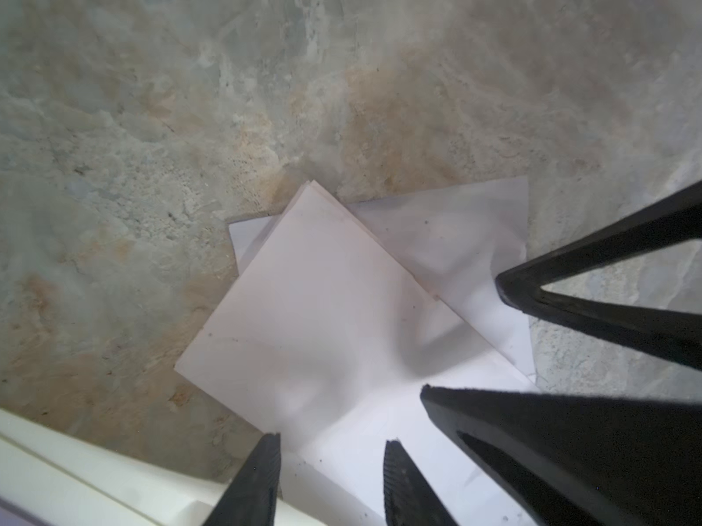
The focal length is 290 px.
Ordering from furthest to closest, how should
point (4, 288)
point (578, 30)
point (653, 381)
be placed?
point (653, 381) → point (578, 30) → point (4, 288)

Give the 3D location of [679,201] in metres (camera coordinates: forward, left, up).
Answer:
(0.088, -0.088, 0.015)

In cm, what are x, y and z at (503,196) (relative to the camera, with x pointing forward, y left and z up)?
(13.3, -6.5, 2.6)

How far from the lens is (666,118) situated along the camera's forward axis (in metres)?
0.149

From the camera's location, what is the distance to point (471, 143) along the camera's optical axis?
130 mm

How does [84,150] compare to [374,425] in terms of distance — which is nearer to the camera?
[84,150]

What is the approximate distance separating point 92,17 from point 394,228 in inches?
5.00

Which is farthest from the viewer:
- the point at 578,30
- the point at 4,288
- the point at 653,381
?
the point at 653,381

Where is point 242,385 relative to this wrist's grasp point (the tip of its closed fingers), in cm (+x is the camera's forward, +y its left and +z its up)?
(2.8, 3.8, 0.8)

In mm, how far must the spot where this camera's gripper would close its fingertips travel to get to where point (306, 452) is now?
43

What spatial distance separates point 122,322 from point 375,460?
122 millimetres

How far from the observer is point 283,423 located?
12.3 cm

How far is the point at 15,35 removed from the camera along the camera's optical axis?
0.309ft

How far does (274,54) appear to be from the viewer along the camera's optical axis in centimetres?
11.2

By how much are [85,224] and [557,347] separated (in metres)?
0.210

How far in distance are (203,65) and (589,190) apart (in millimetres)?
170

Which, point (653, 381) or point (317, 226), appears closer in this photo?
point (317, 226)

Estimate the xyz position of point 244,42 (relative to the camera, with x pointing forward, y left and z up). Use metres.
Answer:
(0.109, 0.039, 0.075)

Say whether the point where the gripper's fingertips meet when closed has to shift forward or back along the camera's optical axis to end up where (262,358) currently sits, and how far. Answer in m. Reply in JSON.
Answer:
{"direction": "forward", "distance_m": 0.028}

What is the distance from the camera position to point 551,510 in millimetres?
76

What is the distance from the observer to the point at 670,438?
0.047 meters

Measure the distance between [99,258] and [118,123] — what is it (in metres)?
0.047

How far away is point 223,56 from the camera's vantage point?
108mm

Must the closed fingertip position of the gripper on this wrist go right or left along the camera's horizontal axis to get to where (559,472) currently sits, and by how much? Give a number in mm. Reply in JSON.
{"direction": "right", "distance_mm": 46}

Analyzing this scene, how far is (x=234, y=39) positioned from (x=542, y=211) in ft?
0.469

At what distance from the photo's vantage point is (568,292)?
0.482ft
